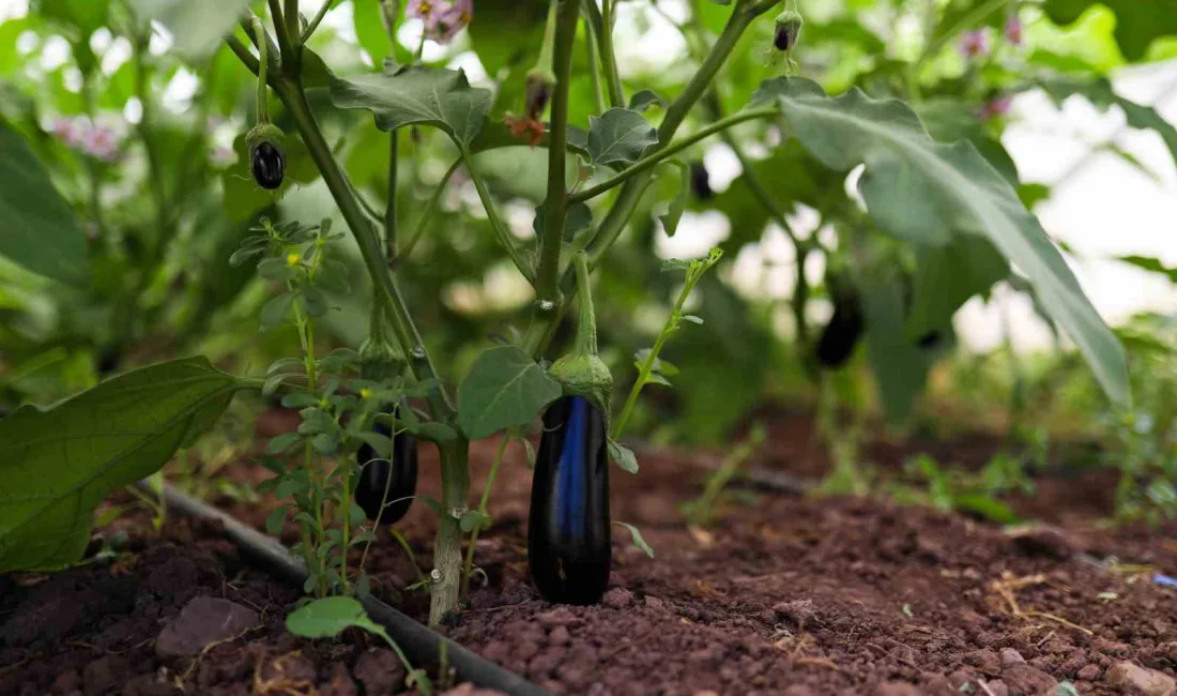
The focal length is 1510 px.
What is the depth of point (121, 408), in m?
0.817
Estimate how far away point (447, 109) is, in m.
0.800
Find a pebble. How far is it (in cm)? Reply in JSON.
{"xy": [202, 626], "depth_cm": 78.3}
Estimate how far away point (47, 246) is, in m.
0.769
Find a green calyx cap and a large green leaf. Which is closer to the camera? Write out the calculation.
Green calyx cap: pixel (584, 351), depth ≈ 79.2 cm
Large green leaf: pixel (945, 201), depth ≈ 71.8 cm
Comparison: 71.8 < 79.2
Answer: large green leaf
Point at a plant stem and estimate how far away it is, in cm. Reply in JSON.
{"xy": [672, 151], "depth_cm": 77.1}
